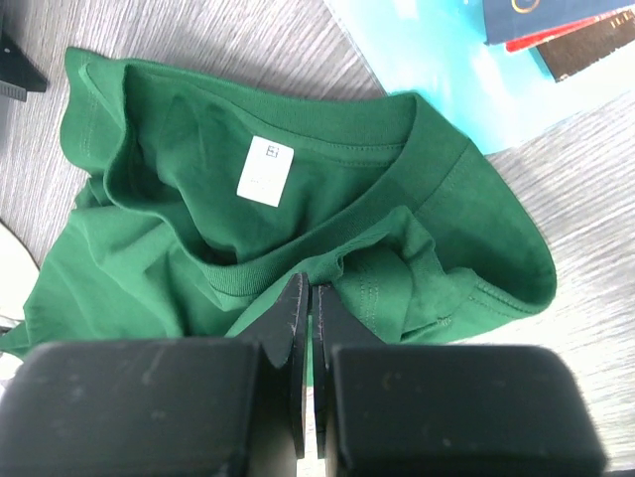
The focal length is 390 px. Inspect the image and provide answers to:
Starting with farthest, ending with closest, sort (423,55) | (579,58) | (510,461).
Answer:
(423,55)
(579,58)
(510,461)

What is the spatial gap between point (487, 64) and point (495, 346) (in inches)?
6.43

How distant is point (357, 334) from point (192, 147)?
0.161 m

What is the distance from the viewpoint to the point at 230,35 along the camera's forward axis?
0.681 ft

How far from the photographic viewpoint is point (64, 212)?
1.174ft

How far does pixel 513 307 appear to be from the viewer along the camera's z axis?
0.573 ft

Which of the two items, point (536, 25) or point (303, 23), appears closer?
point (536, 25)

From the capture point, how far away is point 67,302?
39.1 centimetres

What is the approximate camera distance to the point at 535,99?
0.535ft

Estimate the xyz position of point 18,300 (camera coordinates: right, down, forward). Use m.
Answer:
(-0.345, 0.072, 0.441)

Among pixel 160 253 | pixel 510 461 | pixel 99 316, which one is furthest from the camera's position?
pixel 99 316

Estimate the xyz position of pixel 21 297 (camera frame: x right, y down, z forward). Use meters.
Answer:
(-0.340, 0.068, 0.439)

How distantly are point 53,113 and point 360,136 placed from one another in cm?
25.5

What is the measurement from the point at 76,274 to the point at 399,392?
1.310 feet

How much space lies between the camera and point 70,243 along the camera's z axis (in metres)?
0.335

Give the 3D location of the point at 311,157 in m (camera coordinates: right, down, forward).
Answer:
(-0.004, -0.043, 0.206)

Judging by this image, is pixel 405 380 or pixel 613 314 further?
pixel 613 314

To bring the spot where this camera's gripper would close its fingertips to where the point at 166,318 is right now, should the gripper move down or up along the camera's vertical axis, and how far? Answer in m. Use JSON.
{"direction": "down", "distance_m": 0.045}

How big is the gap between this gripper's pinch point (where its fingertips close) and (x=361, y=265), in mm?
21

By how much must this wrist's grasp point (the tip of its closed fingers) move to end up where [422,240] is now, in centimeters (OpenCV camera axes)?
(4.3, -1.7, 0.1)

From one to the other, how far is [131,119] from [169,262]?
95 millimetres

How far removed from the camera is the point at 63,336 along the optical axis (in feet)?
1.401

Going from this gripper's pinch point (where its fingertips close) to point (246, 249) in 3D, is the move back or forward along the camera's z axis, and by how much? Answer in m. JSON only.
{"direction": "forward", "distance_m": 0.055}

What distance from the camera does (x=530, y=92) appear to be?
0.162 meters

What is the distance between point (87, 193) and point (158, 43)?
0.132m

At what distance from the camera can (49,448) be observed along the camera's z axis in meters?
0.030

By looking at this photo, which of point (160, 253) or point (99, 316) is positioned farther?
point (99, 316)
